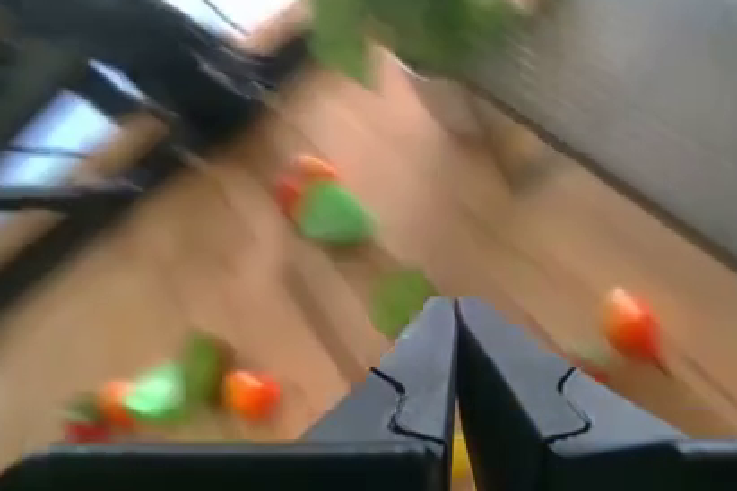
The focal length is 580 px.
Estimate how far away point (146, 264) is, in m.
0.59
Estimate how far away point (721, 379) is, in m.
0.33
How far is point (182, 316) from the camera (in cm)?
52.8
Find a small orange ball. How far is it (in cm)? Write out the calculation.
Position in the image: (248, 386)
Edge pixels: (223, 391), (278, 400)
Size in pixels = sqrt((278 - 223)**2 + (400 - 391)**2) = 56 px
Physical size ~ 4.1 cm
Distance = focal length * physical size / size in pixels = 580 * 4.1 / 56 = 42.5 cm
